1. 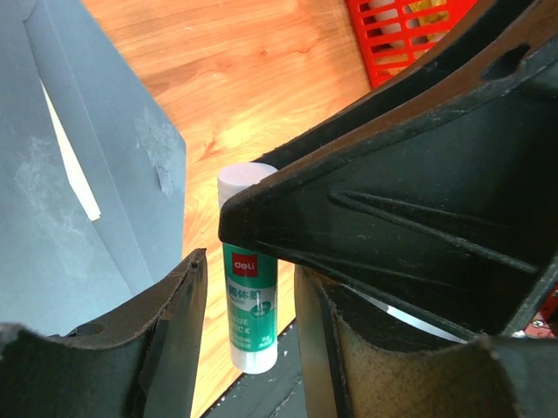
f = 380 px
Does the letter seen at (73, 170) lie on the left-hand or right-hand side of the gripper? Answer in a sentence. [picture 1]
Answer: To reach the letter seen at (73, 170), the hand has to go left.
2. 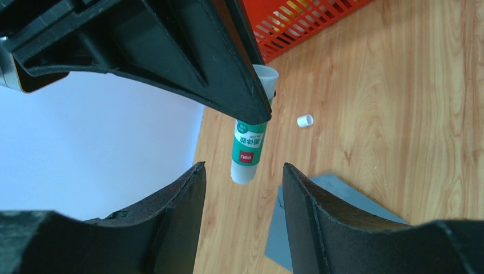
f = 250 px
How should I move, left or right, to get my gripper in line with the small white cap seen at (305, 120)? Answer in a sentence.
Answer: For alignment with the small white cap seen at (305, 120), the direction of travel is right.
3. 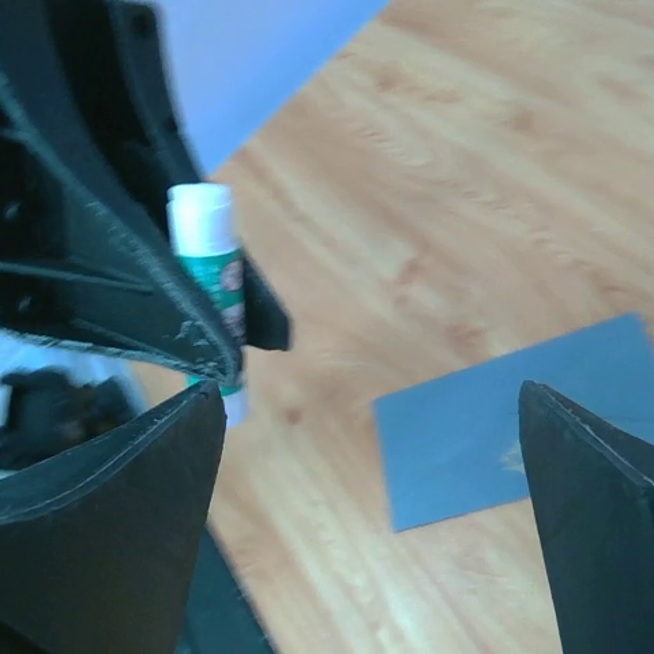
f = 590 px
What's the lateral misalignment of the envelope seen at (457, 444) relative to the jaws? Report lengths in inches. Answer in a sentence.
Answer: Compared with the fingertips, the envelope seen at (457, 444) sits off to the side by 2.8 inches to the right.
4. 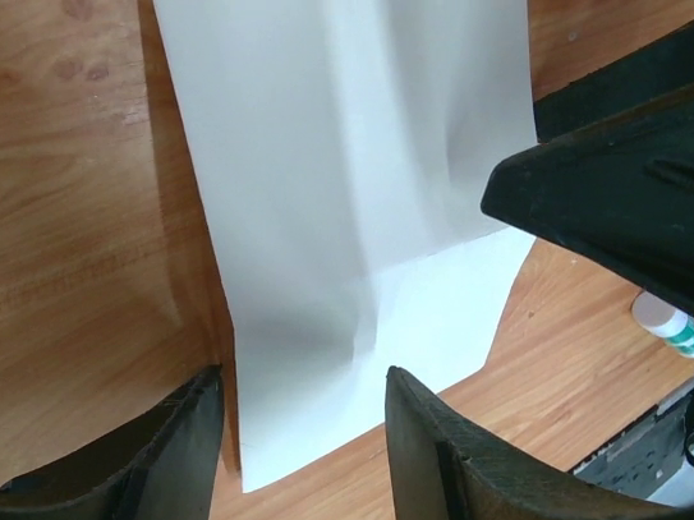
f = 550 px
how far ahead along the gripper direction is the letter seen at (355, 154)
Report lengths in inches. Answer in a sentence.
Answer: The letter seen at (355, 154) lies ahead of the gripper tips, along the gripper axis, by 1.6 inches.
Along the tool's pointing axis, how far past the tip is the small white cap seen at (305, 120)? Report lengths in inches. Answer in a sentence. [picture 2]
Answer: Along the gripper's pointing direction, the small white cap seen at (305, 120) lies ahead of the fingertips by 8.6 inches.
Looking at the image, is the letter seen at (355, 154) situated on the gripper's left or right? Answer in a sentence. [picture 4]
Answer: Relative to my fingers, the letter seen at (355, 154) is on my right.
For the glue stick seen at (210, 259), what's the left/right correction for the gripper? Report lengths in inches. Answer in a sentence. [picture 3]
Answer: The side offset from the fingertips to the glue stick seen at (210, 259) works out to 1.6 inches to the left.
